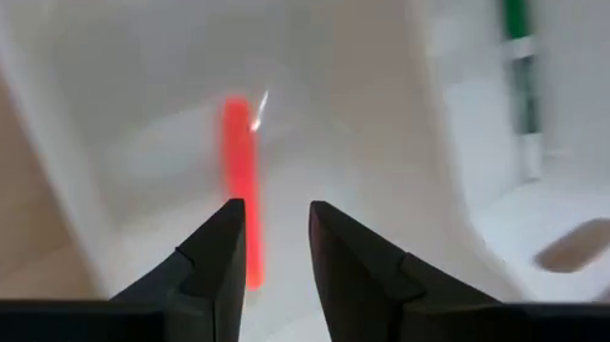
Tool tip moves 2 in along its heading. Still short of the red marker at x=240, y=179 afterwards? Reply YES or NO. YES.
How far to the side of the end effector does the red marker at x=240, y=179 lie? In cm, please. left 1.4
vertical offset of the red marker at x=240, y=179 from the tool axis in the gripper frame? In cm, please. down 2.0
